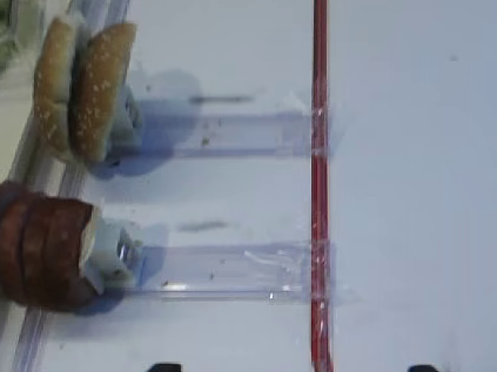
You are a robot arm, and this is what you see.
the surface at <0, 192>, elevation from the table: 6.6 centimetres
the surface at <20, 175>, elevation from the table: 1.6 centimetres
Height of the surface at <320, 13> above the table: 0.0 centimetres
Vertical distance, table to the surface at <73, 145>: 4.6 centimetres
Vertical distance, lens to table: 30.7 centimetres
